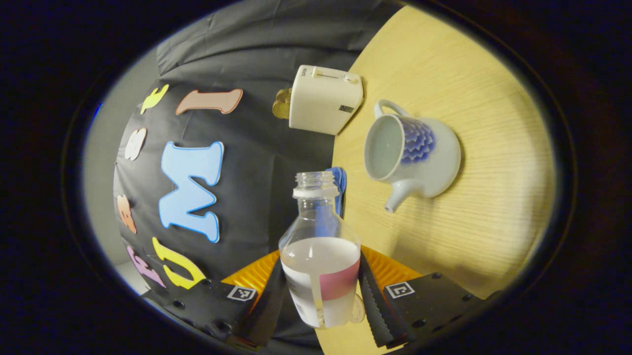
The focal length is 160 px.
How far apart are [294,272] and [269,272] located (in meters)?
0.019

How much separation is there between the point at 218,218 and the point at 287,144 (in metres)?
0.365

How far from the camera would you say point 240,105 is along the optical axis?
1.555 feet

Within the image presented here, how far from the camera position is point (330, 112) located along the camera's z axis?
1.113 ft

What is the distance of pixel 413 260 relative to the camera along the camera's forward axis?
124 mm

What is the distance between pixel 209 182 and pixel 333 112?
0.450 meters

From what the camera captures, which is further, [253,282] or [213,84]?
[213,84]

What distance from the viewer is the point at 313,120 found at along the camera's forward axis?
0.390m

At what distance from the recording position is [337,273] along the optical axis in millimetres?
87

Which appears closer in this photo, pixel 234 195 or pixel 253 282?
pixel 253 282

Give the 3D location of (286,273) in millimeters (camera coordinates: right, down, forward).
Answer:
(-22, 78, 96)

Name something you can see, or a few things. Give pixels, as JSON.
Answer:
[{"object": "table", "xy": [474, 212]}, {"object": "uncapped water bottle", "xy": [320, 256]}, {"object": "open teapot", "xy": [413, 155]}]

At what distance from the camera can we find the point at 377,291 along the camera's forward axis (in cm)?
6.4

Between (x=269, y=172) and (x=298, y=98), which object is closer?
(x=298, y=98)

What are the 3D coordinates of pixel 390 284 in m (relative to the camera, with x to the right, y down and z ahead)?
(0.045, 0.072, 0.068)

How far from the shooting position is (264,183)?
478mm

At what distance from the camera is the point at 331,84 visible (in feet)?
0.867

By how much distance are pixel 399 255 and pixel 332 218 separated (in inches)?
4.71
